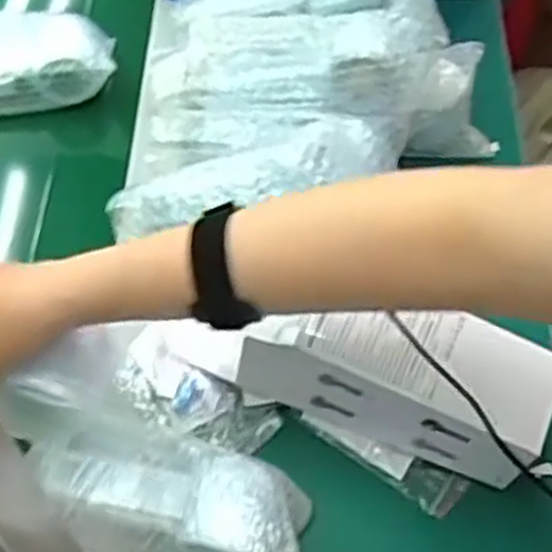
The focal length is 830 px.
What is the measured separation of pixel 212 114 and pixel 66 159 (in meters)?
0.226

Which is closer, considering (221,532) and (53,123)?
(221,532)

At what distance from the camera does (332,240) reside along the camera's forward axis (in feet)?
1.252

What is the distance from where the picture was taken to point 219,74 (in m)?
0.664

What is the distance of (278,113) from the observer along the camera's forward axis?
0.660 m

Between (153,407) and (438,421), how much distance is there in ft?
0.658

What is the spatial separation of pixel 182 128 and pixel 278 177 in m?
0.105

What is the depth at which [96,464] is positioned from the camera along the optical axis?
1.718 feet

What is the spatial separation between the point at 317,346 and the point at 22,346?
0.189 meters

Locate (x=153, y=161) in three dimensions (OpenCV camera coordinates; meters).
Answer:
(-0.105, -0.097, 0.708)

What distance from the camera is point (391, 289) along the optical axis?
394 mm

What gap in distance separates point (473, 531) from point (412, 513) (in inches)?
1.63

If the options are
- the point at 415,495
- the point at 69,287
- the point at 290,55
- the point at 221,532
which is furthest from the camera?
the point at 290,55

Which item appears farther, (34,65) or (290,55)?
(34,65)

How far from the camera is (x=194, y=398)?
1.940ft

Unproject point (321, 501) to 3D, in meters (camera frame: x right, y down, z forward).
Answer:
(0.030, 0.152, 0.558)

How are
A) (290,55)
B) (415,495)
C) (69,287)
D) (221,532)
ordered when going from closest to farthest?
1. (69,287)
2. (221,532)
3. (415,495)
4. (290,55)

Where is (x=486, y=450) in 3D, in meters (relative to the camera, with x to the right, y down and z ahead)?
(0.132, 0.111, 0.534)

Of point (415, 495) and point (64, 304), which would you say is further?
point (415, 495)

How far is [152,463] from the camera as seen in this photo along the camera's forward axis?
1.734ft

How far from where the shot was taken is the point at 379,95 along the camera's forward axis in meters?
0.652

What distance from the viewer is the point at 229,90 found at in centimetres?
66.2

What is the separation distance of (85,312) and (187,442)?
134mm
